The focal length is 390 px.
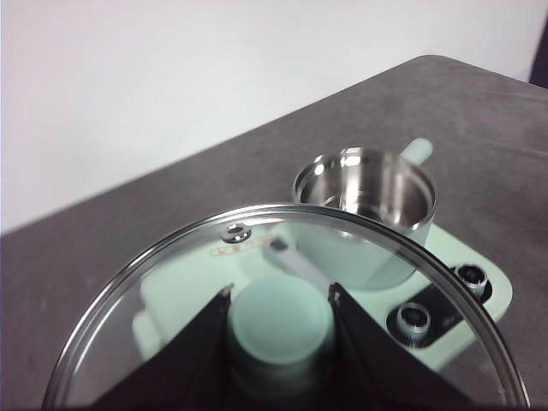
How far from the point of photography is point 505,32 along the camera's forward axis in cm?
121.1

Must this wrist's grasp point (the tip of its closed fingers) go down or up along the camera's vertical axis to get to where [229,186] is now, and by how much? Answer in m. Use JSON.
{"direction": "up", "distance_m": 0.064}

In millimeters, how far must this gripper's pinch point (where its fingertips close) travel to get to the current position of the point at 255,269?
61

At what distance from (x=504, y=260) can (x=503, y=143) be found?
28.9cm

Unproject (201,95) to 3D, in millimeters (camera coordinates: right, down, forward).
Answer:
(-145, -203, 716)

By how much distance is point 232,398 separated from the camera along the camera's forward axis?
0.336ft

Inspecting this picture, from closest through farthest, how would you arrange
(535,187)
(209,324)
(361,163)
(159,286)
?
(209,324) < (159,286) < (361,163) < (535,187)

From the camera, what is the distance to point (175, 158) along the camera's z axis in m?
0.752

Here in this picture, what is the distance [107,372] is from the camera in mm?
152

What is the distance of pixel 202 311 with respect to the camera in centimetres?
10.4

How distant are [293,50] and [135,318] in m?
0.721

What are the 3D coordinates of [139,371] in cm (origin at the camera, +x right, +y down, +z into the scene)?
(-2.8, 3.3, 7.7)

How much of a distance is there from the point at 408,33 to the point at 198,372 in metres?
1.044

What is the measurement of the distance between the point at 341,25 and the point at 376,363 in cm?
85.8

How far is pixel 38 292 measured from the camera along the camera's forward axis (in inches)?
21.15

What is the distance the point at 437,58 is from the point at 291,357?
107.7 centimetres

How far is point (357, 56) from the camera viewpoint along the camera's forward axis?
897 millimetres

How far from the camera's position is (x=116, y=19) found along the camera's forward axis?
22.51 inches

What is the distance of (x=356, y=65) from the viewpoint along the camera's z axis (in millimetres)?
910

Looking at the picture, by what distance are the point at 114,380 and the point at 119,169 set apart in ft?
1.976

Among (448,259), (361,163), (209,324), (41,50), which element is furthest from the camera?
(41,50)

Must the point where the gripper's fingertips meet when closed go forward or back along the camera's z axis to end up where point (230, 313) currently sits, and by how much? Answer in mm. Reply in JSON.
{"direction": "back", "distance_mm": 17}

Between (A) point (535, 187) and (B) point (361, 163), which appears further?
(A) point (535, 187)

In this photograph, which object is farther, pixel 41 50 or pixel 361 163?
pixel 41 50

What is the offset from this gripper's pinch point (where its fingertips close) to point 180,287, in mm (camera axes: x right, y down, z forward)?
(-47, 8, 55)

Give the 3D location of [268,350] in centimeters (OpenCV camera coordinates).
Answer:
(-0.3, 3.6, 9.8)

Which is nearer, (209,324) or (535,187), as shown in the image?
(209,324)
